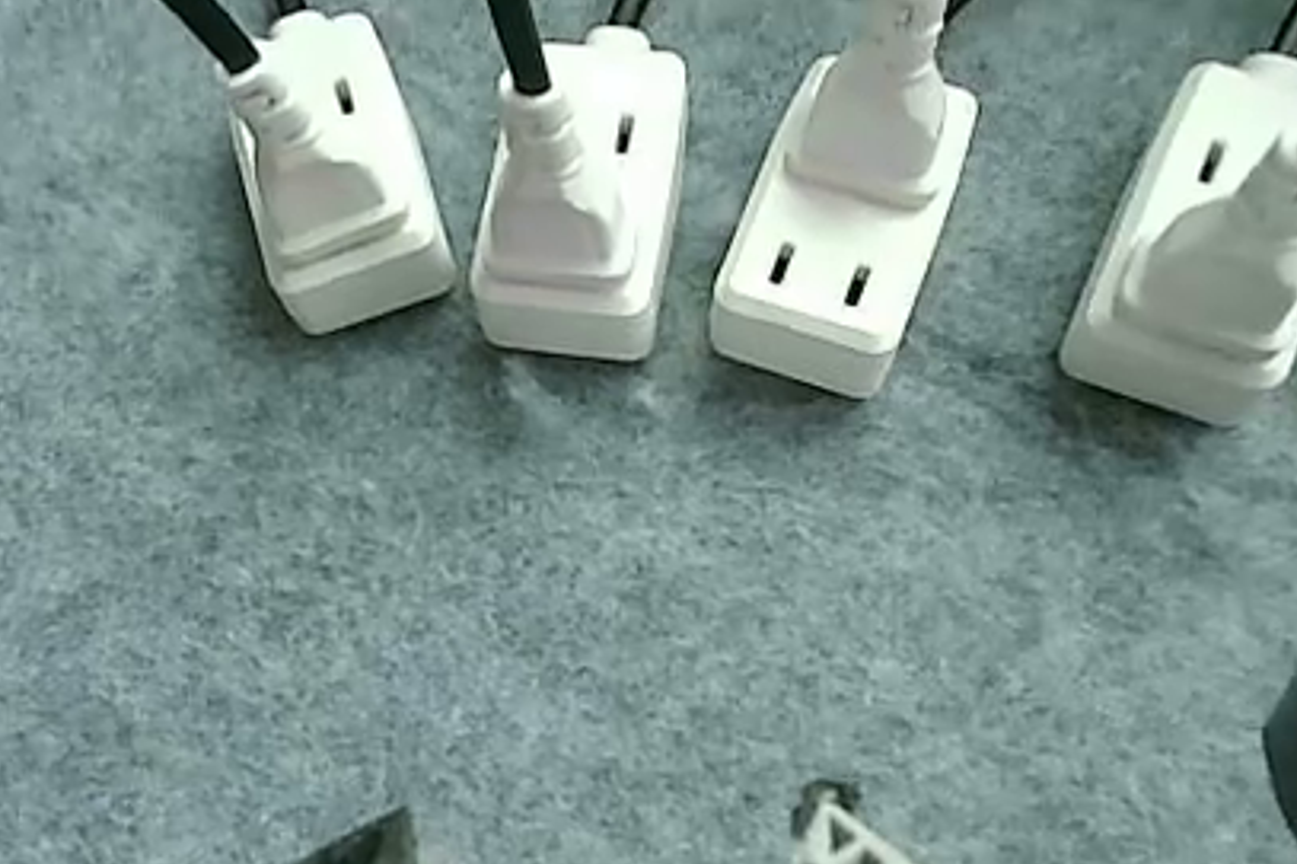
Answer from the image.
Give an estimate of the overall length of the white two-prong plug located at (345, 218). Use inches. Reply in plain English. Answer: It's 2.1 inches long.
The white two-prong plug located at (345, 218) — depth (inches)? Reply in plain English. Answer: Somewhere near 9.0 inches.
